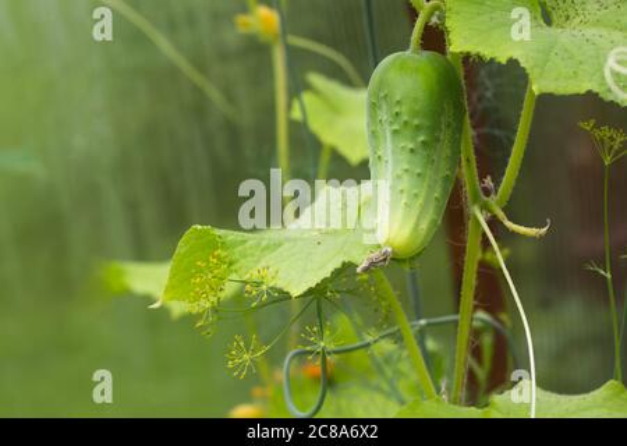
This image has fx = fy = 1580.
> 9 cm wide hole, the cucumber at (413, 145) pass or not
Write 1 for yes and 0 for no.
1
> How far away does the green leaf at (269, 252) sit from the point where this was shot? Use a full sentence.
Looking through the camera, the green leaf at (269, 252) is about 79.7 cm away.
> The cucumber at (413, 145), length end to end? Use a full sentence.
The actual length of the cucumber at (413, 145) is close to 10.2 cm.
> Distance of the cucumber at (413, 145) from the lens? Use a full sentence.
From the lens, the cucumber at (413, 145) is about 78.3 cm away.
